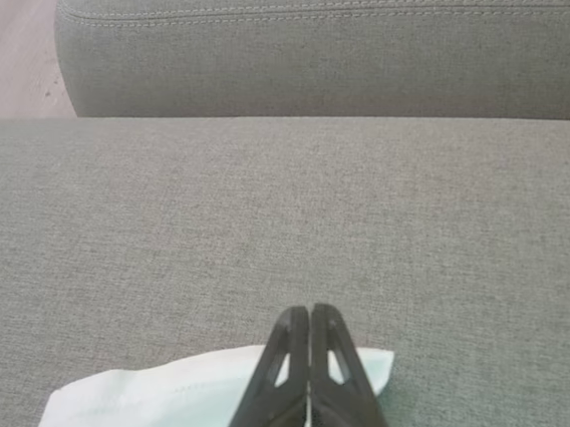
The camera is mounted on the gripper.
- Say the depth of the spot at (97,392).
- 16.9 centimetres
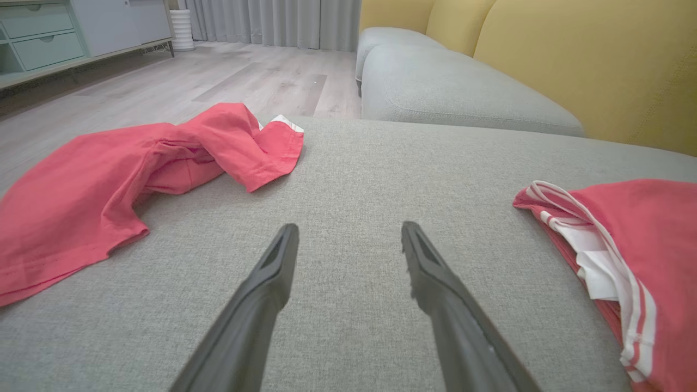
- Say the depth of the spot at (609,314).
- 18.5 centimetres
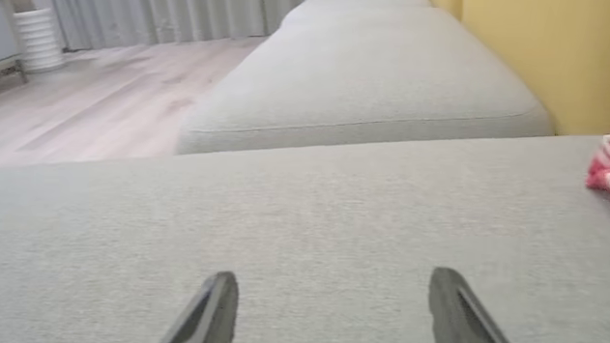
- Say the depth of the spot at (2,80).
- 327.4 centimetres
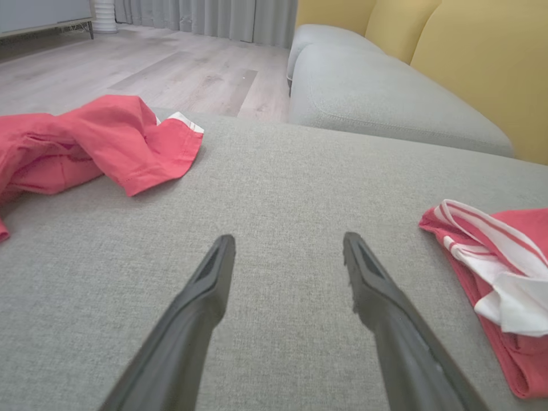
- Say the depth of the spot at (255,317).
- 18.2 centimetres
